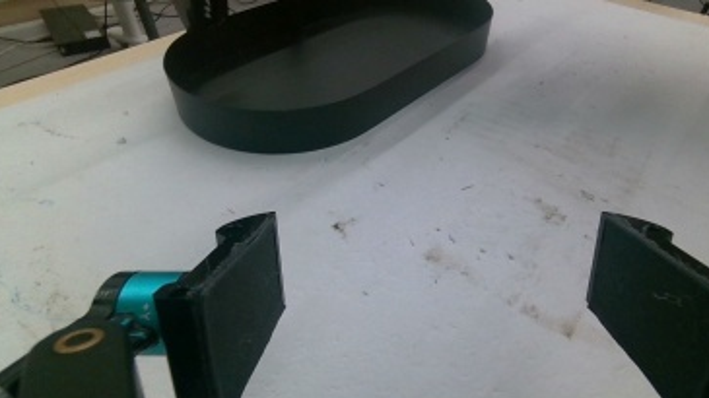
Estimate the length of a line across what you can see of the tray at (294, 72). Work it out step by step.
Physical size ≈ 20.5 cm
Edges: (168, 76), (449, 76)
Apparent size = 449 - 168 = 281 px
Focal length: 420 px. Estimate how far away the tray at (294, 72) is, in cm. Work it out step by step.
Distance from the camera = focal length · physical size / apparent size = 420 · 20.5 / 281 = 30.6 cm
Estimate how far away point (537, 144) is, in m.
0.28
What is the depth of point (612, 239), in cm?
9.6
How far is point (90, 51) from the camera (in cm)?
172.8
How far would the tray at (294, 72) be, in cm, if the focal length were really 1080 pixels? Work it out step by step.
Distance from the camera = focal length · physical size / apparent size = 1080 · 20.5 / 281 = 78.8 cm
